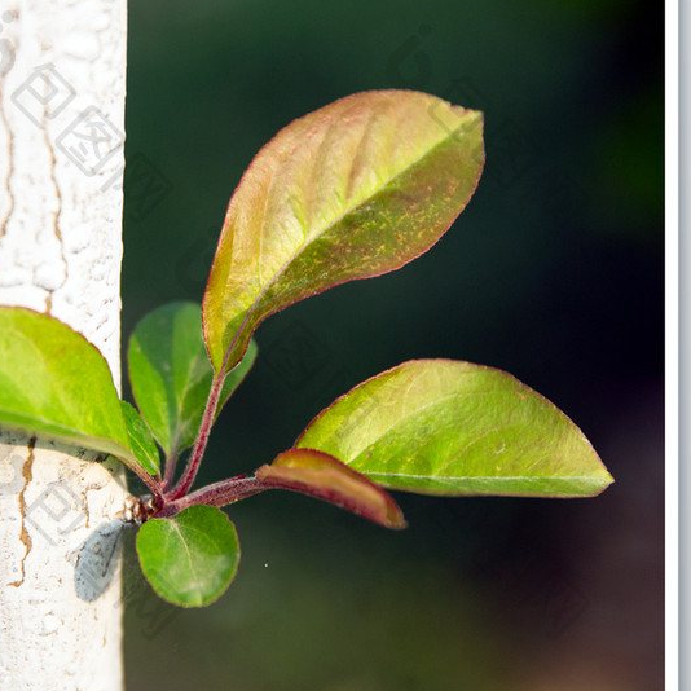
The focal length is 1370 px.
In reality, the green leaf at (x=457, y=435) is 0.023 m wide.
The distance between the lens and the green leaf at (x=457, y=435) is 0.244 m.
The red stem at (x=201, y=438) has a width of 0.002 m.
